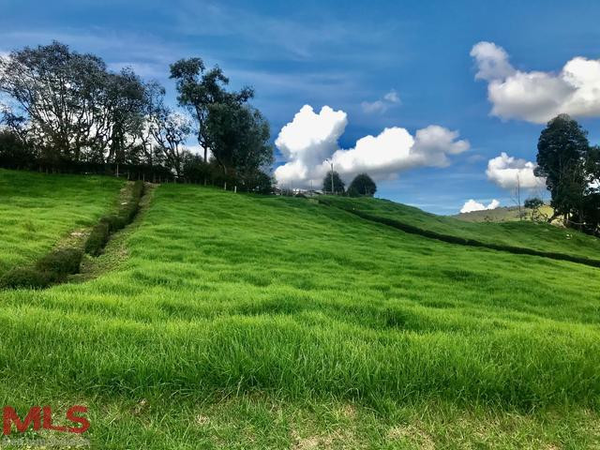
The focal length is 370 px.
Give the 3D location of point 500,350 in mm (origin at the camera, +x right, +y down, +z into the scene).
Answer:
(2518, 1574, 4703)

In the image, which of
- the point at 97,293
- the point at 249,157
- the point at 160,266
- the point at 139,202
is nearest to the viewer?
the point at 97,293

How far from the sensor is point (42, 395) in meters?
3.52

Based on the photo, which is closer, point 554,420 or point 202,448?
point 202,448

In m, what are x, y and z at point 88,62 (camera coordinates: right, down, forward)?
(-33.27, -25.60, 58.84)

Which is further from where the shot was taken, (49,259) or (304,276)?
(304,276)

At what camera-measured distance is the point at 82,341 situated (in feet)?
14.6

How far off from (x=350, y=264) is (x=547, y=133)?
238 ft

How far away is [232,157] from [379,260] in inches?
2016

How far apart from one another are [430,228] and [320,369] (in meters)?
43.9

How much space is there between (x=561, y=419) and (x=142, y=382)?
4054 mm

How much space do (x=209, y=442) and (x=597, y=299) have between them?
54.2 ft

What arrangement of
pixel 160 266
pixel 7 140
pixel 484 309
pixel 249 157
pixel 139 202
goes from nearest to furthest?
pixel 484 309 < pixel 160 266 < pixel 139 202 < pixel 7 140 < pixel 249 157

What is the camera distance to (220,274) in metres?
12.5

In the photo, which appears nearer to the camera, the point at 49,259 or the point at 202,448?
the point at 202,448

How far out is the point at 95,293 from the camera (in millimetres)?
7527

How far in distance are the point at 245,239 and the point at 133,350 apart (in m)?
17.0

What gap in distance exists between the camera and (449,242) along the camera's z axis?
37688 mm

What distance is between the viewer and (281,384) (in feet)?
12.3

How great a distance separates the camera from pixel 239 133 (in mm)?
62781

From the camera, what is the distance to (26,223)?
18203 mm

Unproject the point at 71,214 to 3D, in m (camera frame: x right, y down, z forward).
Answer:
(-14.87, -0.70, 24.36)

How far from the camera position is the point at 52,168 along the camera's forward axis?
53656 millimetres
